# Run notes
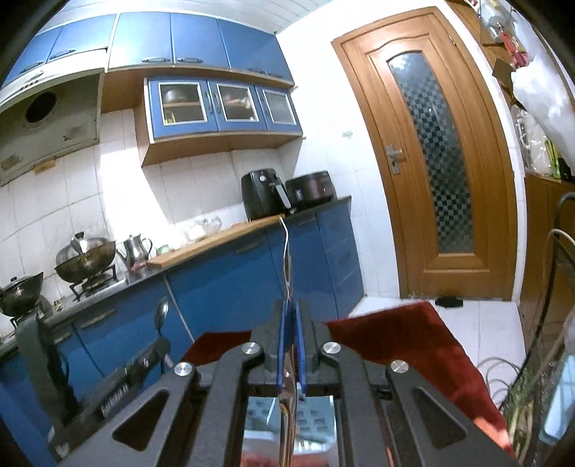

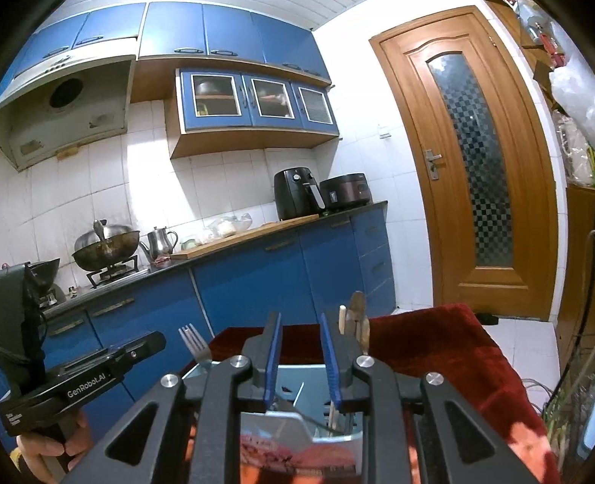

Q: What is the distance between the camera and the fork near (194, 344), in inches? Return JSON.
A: {"result_in": 9.1}
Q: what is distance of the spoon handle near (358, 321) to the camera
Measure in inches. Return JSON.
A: {"result_in": 7.0}
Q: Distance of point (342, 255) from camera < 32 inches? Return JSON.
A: {"result": false}
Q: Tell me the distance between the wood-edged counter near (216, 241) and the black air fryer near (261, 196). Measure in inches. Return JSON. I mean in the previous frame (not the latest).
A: {"result_in": 20.0}
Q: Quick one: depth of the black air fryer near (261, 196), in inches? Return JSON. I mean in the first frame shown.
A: {"result_in": 47.0}
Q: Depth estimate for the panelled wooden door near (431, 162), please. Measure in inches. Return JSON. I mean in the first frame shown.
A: {"result_in": 39.6}
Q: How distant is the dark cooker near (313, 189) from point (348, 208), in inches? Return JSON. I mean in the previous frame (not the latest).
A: {"result_in": 12.2}
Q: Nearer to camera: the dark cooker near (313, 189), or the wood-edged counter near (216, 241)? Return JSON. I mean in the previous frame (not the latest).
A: {"result": "wood-edged counter"}
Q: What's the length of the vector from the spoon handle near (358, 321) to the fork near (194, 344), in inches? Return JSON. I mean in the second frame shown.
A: {"result_in": 7.2}
